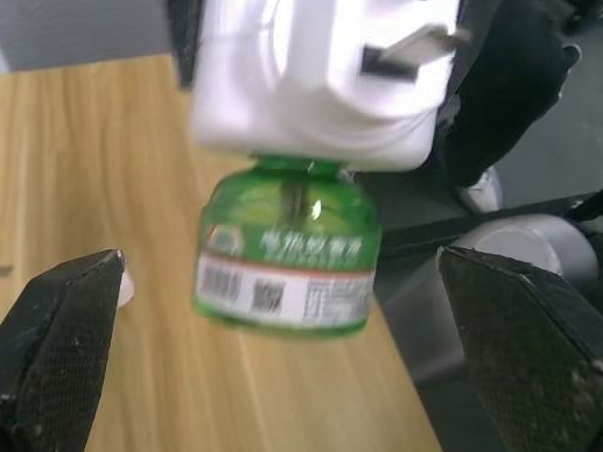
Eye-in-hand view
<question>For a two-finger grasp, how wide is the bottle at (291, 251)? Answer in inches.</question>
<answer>1.5</answer>
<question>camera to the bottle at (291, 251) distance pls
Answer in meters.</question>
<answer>0.090</answer>
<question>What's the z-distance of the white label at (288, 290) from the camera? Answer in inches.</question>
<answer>3.6</answer>
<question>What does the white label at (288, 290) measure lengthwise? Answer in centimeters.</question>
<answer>3.8</answer>
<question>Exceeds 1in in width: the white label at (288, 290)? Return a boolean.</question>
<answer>false</answer>
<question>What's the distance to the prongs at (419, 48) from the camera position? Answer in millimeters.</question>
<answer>70</answer>
